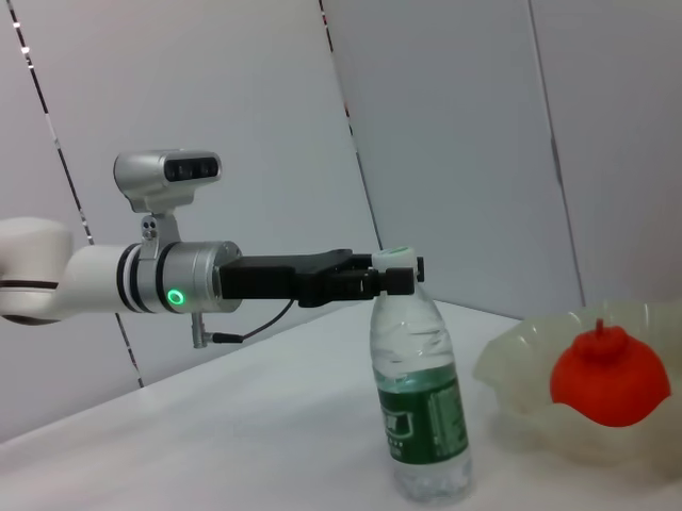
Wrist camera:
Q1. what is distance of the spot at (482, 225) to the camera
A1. 0.78 meters.

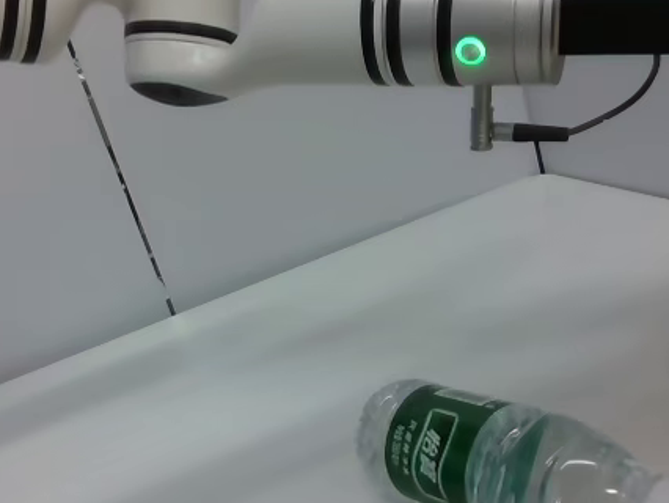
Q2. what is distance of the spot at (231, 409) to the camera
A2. 0.67 meters.

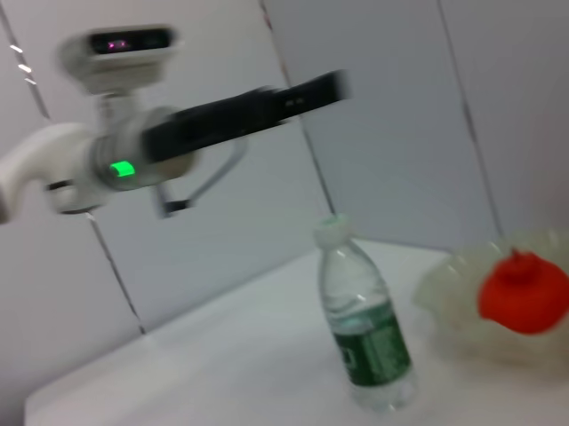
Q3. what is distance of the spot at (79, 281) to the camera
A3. 0.87 meters.

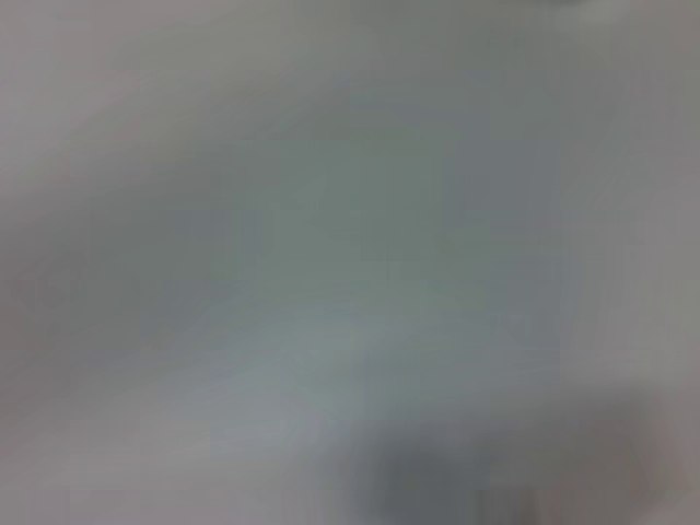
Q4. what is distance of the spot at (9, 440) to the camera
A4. 0.20 meters.

